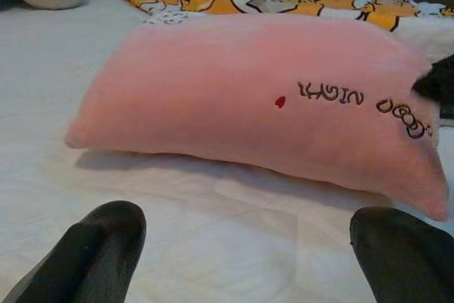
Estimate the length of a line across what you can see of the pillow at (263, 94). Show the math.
Physical size ≈ 32.1 cm
Edges: (107, 63), (437, 129)
Apparent size = √((437 − 107)² + (129 − 63)²) = 337 px
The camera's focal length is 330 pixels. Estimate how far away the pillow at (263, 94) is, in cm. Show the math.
Depth = focal length × physical size / apparent size = 330 × 32.1 / 337 = 31.4 cm
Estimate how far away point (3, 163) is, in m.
0.366
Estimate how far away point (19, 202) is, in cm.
32.0
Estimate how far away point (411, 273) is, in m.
0.073
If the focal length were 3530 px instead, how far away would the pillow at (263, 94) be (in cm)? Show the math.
Depth = focal length × physical size / apparent size = 3530 × 32.1 / 337 = 336.2 cm
